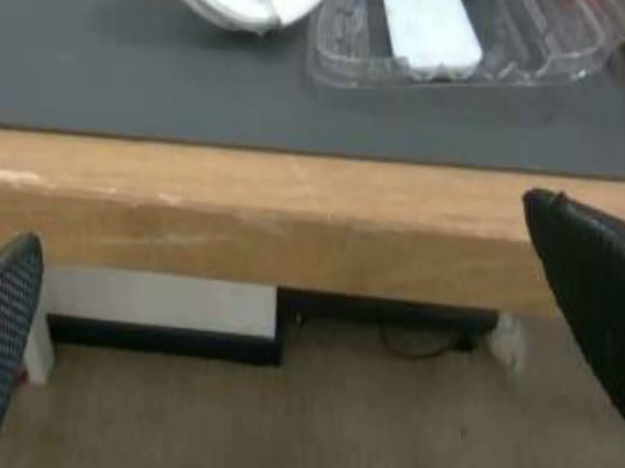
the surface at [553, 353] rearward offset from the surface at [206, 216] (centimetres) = 104.6
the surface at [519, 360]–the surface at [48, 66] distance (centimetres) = 110.2
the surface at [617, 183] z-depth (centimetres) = 19.5
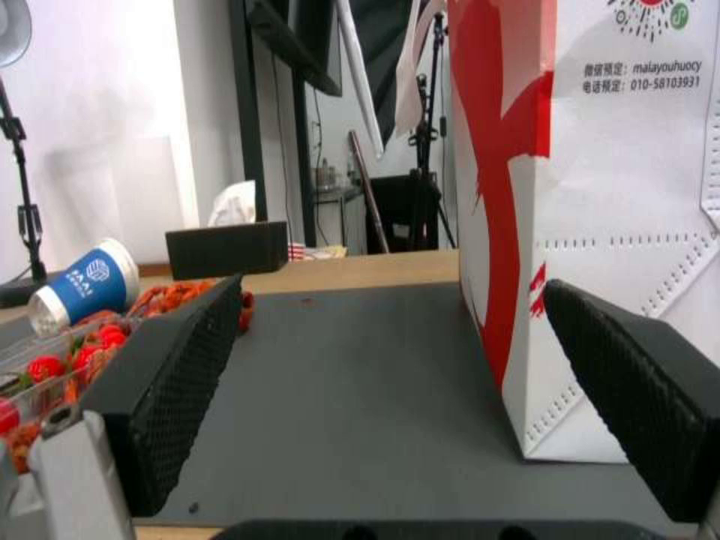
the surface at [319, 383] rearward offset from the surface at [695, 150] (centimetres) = 14.8
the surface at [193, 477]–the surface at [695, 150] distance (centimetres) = 32.0
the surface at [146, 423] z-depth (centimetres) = 7.0
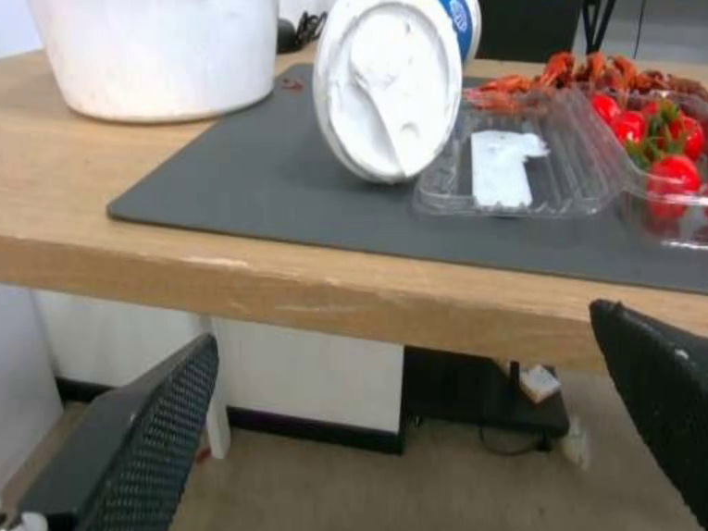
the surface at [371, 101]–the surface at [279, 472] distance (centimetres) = 92.3
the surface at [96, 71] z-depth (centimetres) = 35.9
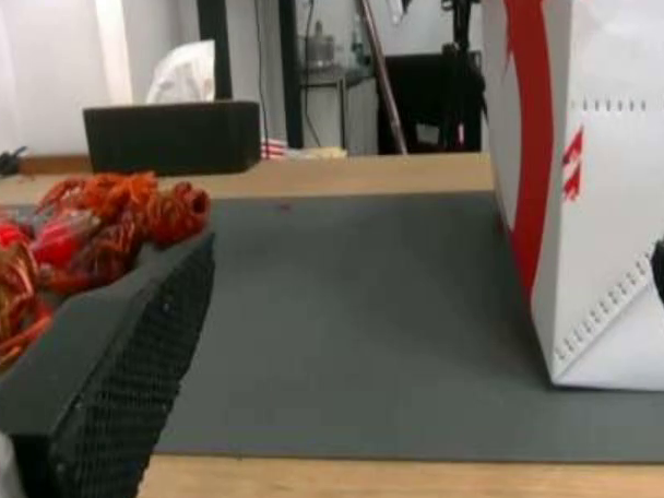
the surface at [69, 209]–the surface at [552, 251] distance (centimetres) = 42.4
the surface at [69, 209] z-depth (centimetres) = 49.5
